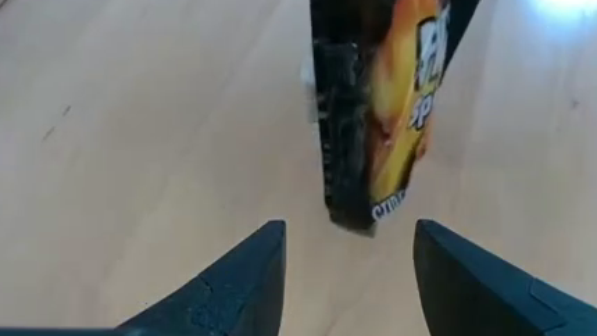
Input: Find the real distance, not the image one, between pixel (x=9, y=152) and pixel (x=401, y=326). Use cm. Answer in JSON.
Output: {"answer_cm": 21}
Input: Say how far pixel (x=221, y=63) is from pixel (x=32, y=190). Use cm. Answer in JSON.
Output: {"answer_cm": 12}
Input: Checking: how far is pixel (x=196, y=221) from my camera right now in cm? Answer in JSON.
Output: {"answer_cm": 22}
Input: State how much farther from the camera pixel (x=221, y=63) is than pixel (x=32, y=190). Use cm. Answer in JSON.
Output: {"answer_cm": 5}
Input: Which of pixel (x=500, y=301) or pixel (x=9, y=152) is the shorter distance from the camera? Answer in JSON.
Output: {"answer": "pixel (x=500, y=301)"}
Input: When you look at this photo, can you tell me which of the two, pixel (x=456, y=247) or pixel (x=401, y=326), is positioned farther away from the camera that took it? Answer in JSON.
Output: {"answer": "pixel (x=401, y=326)"}
